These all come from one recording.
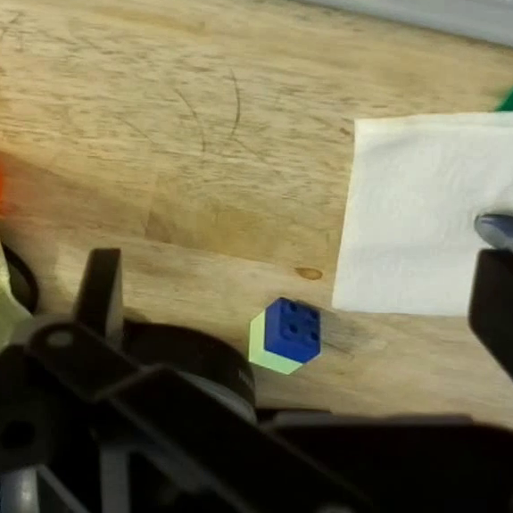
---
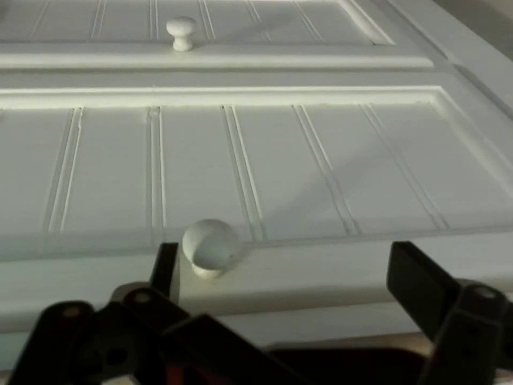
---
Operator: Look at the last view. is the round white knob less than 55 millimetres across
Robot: Yes.
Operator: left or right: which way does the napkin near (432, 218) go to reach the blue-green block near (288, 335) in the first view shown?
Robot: Left.
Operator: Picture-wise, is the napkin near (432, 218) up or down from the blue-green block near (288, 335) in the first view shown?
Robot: Up.
